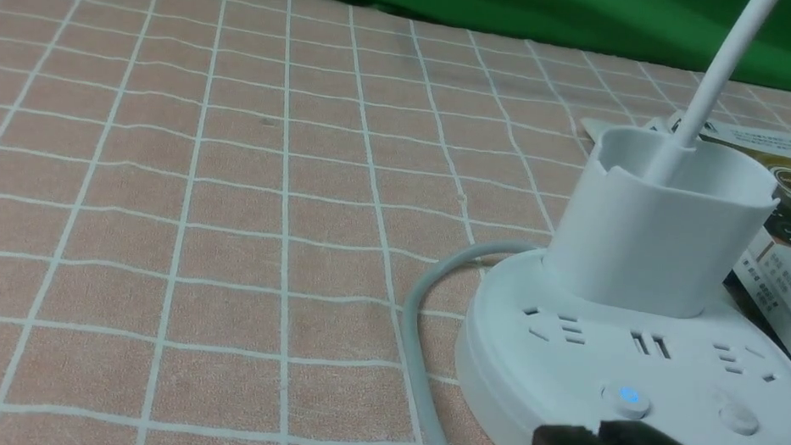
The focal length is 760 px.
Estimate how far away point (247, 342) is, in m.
0.315
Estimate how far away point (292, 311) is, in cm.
33.4
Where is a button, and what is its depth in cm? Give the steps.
Position in the image: (625, 397)
Opposite edges: (611, 384), (643, 416)
Size in pixels = sqrt((643 - 611)^2 + (416 - 384)^2) = 45 px
Real size: about 1.5 cm
Distance from the camera = focal length * real size / size in pixels = 760 * 1.5 / 45 = 25.3 cm
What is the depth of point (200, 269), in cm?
34.7
